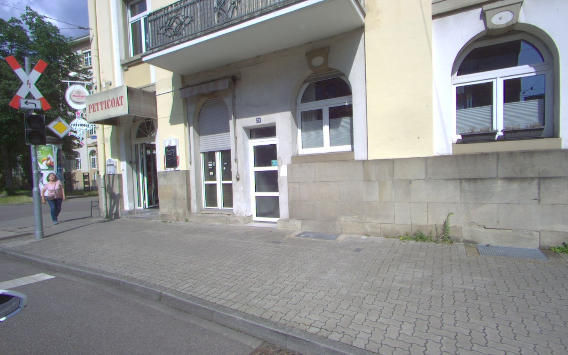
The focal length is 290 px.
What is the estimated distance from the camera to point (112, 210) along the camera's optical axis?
1033 cm

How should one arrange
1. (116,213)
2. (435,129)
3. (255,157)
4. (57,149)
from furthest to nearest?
(57,149)
(116,213)
(255,157)
(435,129)

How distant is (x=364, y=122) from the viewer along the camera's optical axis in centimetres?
603

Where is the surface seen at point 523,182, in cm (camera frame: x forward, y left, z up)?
(470, -387, 1)

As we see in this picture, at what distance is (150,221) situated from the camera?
8899 millimetres

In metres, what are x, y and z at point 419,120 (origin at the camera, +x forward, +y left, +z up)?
(5.48, -2.55, 1.13)

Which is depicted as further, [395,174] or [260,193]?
[260,193]

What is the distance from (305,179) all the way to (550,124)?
4441 millimetres

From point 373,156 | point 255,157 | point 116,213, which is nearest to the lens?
point 373,156

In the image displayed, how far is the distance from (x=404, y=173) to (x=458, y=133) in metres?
1.27

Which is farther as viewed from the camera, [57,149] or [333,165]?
[57,149]

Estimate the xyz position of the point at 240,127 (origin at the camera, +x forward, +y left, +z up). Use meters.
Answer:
(7.59, 1.13, 1.38)

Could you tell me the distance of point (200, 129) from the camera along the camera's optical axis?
8.60 m

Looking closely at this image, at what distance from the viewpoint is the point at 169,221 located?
8.65 meters

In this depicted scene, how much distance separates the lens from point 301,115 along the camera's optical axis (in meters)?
7.10

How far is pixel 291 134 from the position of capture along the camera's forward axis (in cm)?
688

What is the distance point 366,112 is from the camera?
5989 mm

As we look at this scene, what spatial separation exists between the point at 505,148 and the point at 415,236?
2.07 metres

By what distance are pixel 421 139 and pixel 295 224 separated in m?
3.17

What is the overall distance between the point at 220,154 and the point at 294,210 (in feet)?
9.70

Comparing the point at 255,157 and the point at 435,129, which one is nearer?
the point at 435,129

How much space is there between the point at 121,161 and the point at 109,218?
6.54 feet

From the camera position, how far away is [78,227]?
8603 millimetres
